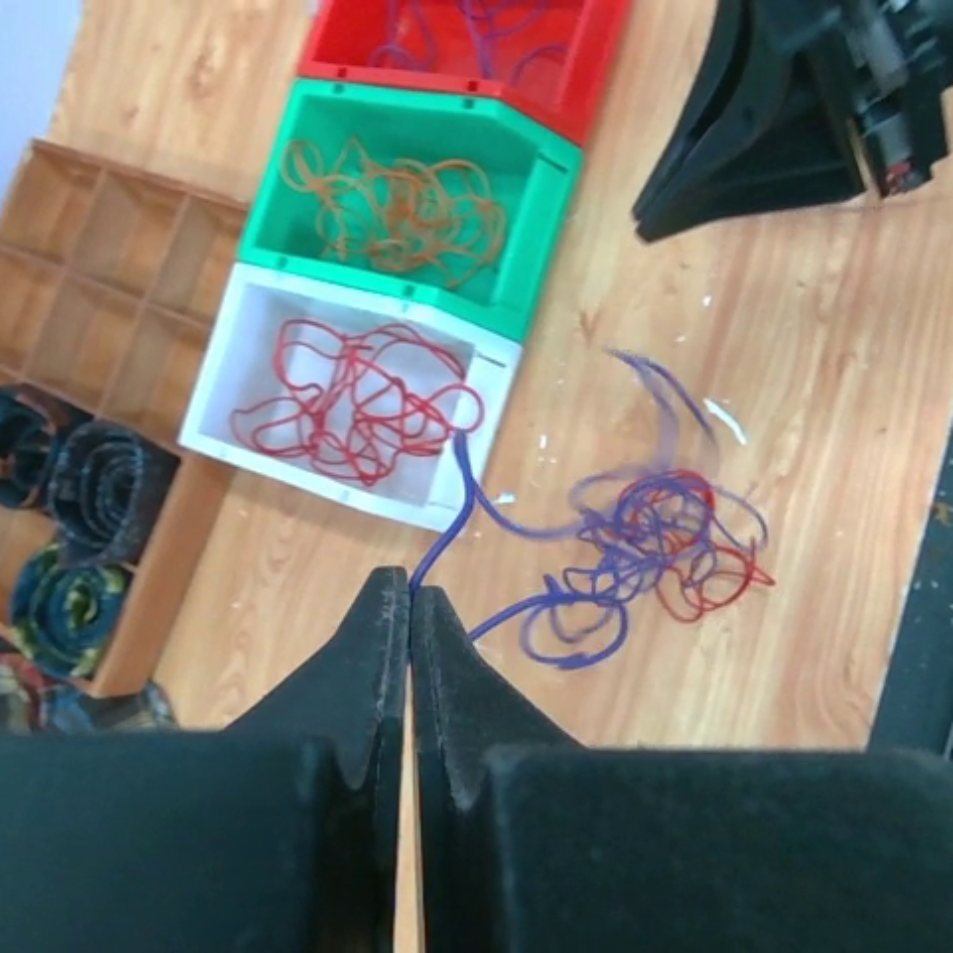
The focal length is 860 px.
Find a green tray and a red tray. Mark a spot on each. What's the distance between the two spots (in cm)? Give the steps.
Green tray: at (425, 128), depth ≈ 52.4 cm
Red tray: at (513, 50), depth ≈ 56.4 cm
Difference across the image ≈ 9.0 cm
Depth difference = 56.4 − 52.4 = 4.0 cm
Straight-line distance = √(difference across the image² + depth difference²) = √(9.0² + 4.0²) = 9.8 cm
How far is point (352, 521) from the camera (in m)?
0.57
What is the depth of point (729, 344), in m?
0.49
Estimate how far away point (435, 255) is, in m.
0.56
